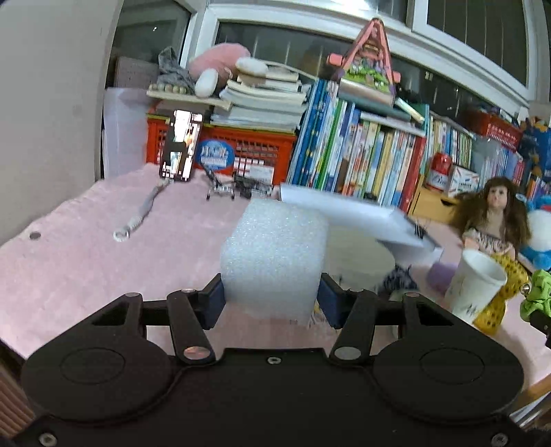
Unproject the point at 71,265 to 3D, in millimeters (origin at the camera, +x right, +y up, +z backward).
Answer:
(-237, -57, -228)

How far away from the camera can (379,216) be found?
1.940 feet

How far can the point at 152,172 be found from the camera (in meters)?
0.571

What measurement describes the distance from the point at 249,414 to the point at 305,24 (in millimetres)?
922

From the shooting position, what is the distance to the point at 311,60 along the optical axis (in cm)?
79.4

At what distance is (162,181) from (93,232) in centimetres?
24.9

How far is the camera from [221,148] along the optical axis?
611mm

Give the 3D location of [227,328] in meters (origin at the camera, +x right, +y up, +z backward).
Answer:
(-0.043, -0.102, -0.217)

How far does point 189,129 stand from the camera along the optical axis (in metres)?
0.543

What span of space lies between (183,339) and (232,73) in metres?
0.620

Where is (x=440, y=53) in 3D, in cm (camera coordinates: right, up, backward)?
(58.8, 57.9, -62.4)

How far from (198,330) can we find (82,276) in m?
0.242

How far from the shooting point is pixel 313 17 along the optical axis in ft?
2.131

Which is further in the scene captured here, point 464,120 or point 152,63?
point 464,120

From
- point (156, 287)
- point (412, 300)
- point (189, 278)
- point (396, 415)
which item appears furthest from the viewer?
point (189, 278)

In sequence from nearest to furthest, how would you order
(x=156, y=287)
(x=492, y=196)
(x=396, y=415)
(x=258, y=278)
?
(x=396, y=415) < (x=258, y=278) < (x=156, y=287) < (x=492, y=196)

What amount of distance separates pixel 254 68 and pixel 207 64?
11.7 centimetres

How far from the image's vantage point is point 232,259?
128 millimetres

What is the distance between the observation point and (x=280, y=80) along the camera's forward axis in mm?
574

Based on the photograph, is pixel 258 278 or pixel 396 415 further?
pixel 258 278

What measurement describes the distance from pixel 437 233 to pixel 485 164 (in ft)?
1.066

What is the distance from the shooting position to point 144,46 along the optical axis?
48.1 cm

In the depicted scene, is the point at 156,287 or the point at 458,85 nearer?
the point at 156,287
